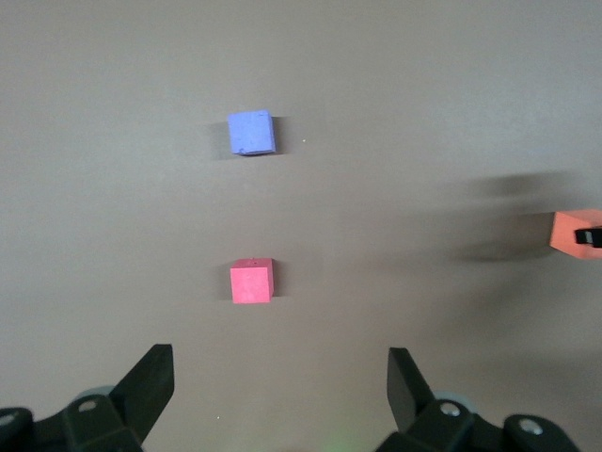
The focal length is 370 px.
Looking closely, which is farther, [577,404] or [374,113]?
[577,404]

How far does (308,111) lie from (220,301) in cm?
36.3

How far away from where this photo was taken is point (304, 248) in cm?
63.2

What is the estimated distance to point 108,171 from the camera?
2.035ft

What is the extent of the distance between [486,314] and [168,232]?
0.579m

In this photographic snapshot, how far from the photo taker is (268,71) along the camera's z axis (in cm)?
58.9

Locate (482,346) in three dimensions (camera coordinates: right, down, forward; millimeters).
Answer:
(320, 209, 651)

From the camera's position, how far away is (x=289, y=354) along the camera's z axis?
66.3 centimetres

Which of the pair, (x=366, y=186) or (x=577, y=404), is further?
(x=577, y=404)

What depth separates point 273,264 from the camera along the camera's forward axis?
638 millimetres

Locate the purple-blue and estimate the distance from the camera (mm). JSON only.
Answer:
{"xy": [251, 132], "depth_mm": 548}

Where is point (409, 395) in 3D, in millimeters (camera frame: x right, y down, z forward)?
(35, 54, 119)

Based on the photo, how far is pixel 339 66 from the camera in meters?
0.585

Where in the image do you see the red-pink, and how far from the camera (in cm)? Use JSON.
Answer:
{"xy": [251, 281], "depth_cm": 58.4}

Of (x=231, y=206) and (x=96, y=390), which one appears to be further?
(x=96, y=390)

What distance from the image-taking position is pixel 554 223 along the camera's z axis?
1.926ft

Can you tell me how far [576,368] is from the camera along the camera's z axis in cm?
65.3

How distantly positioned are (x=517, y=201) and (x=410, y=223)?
0.601ft

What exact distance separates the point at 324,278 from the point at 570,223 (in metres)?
0.391
